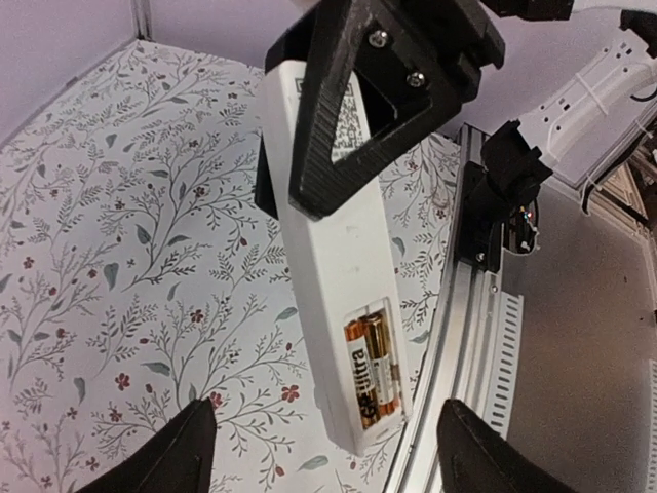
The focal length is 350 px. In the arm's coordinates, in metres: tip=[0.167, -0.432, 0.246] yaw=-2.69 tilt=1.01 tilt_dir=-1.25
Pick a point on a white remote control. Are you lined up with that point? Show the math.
White remote control: at (329, 237)
Spot straight below the gripper: (272, 432)
Gap right in the picture ~ -0.002 m
Gap up in the picture ~ 0.055 m
Picture right, in the arm's axes = (cos(yaw), sin(yaw)) = (cos(-2.69), sin(-2.69)) = (-0.900, -0.436)
Picture up, in the arm's axes = (-sin(yaw), cos(yaw)) = (0.436, -0.900)
Move = gap right * picture right + gap up * picture up = -0.002 * (-0.900, -0.436) + 0.055 * (0.436, -0.900) = (0.026, -0.049) m
Target = tip + move = (0.167, -0.432) + (0.026, -0.049) = (0.193, -0.481) m
Length of the move = sqrt(0.026**2 + (-0.049)**2) = 0.055 m
Lined up (within 0.02 m)? 0.055 >= 0.02, so no
